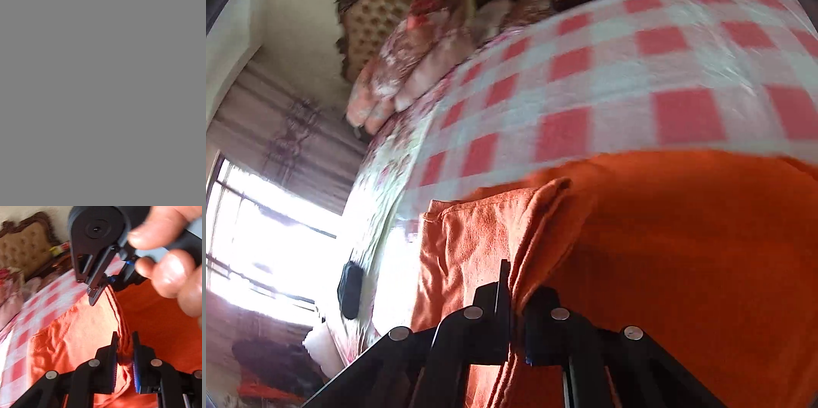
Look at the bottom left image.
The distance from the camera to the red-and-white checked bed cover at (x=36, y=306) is 482 millimetres.
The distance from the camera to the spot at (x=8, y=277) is 996 millimetres.
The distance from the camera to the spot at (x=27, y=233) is 1164 millimetres.
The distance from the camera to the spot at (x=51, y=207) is 1157 millimetres.
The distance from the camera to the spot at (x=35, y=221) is 1132 millimetres.
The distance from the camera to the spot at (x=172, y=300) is 188 millimetres.
